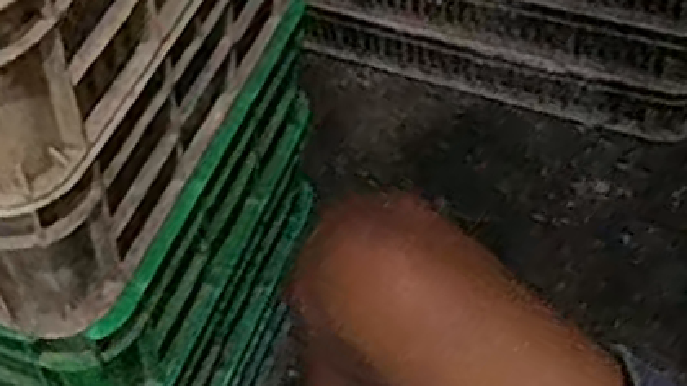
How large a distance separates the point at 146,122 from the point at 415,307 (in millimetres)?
214

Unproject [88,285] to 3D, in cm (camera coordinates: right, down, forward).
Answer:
(-16.8, 6.2, 63.9)

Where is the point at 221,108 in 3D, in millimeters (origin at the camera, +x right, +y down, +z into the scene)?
(-98, -67, 781)

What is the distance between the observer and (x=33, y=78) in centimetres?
51.3

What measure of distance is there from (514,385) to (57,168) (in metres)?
0.28

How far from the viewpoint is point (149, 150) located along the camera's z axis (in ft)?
2.13

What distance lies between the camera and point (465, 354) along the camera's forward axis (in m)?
0.55

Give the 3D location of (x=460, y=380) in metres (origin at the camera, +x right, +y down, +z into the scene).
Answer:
(0.064, 0.104, 0.555)

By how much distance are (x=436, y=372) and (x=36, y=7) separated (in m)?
0.29

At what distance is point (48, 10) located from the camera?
0.48m

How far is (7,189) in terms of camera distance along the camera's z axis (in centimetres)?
53.5

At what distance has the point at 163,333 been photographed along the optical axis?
748 mm

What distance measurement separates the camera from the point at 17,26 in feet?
1.55

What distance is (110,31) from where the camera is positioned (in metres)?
0.56

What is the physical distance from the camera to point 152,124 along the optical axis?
64.6cm
